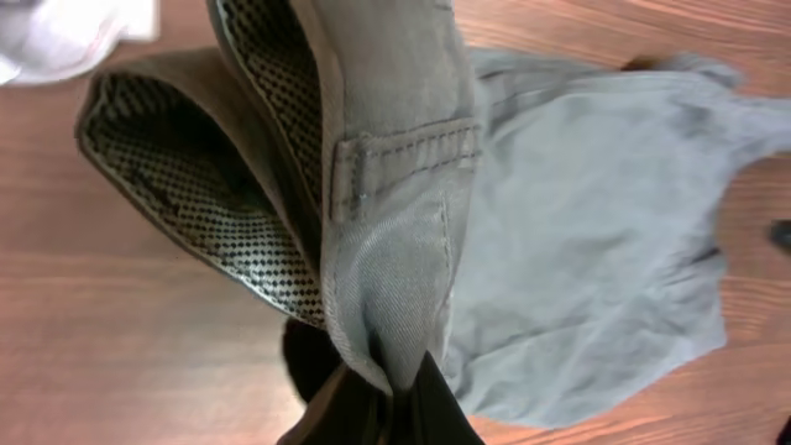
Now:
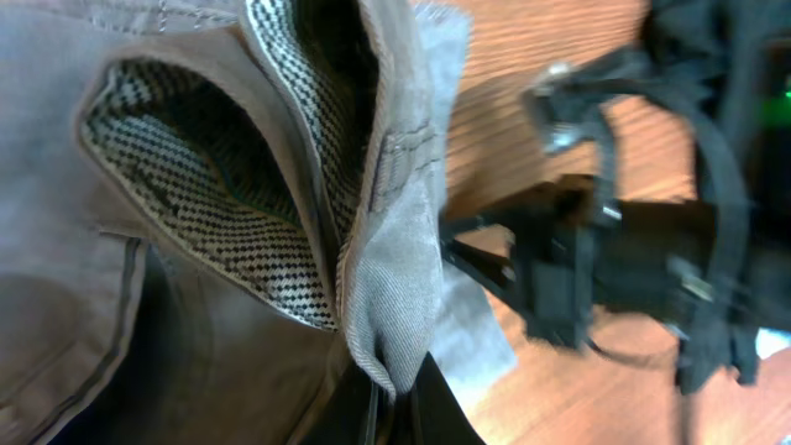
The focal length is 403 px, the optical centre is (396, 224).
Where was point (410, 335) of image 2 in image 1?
moved
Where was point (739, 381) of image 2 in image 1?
out of view
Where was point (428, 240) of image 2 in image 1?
moved
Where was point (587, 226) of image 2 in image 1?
out of view
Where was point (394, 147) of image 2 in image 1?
moved
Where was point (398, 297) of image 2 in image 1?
moved
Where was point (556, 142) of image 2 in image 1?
out of view
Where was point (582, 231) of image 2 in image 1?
out of view
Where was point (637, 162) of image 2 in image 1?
out of view
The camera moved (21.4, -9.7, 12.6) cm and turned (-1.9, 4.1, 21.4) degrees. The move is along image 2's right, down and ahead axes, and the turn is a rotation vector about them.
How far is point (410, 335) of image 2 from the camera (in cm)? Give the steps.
In image 1: it moved, so can't triangulate
Estimated depth: about 9.1 cm
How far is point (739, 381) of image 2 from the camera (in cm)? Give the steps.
In image 1: out of view, so can't triangulate
Estimated depth: about 46.8 cm
